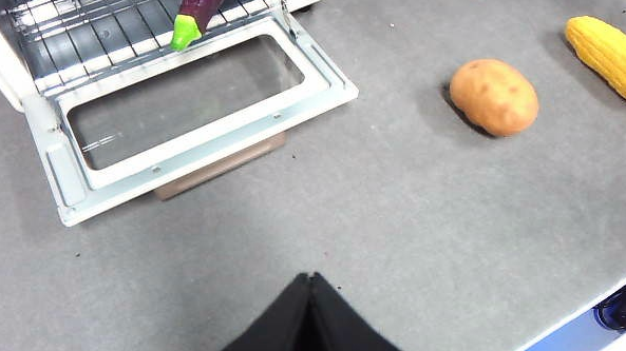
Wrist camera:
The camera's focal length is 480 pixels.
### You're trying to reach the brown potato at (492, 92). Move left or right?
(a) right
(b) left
a

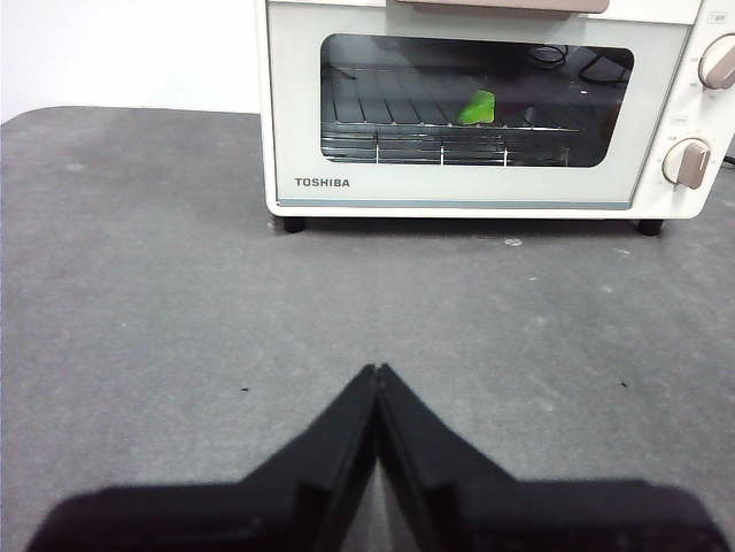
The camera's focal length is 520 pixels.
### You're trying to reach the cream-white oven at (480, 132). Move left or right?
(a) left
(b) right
b

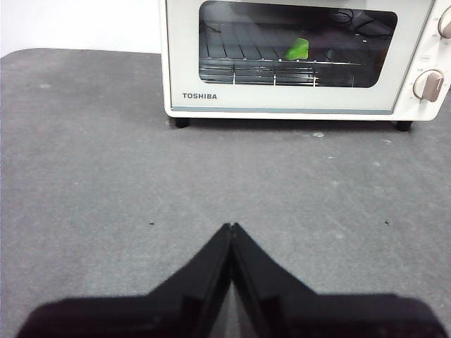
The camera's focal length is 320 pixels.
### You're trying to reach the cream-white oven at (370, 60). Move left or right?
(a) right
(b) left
a

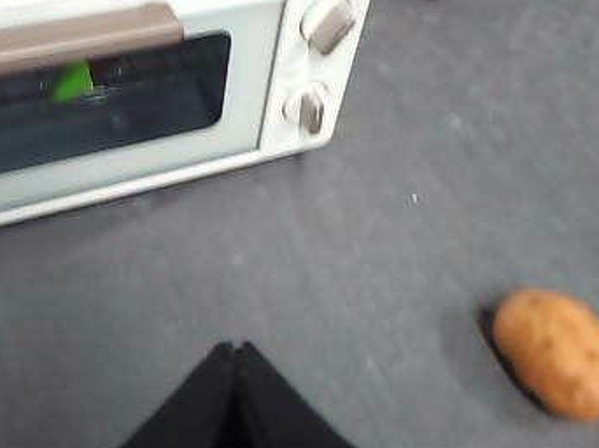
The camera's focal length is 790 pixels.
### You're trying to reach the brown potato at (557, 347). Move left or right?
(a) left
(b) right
b

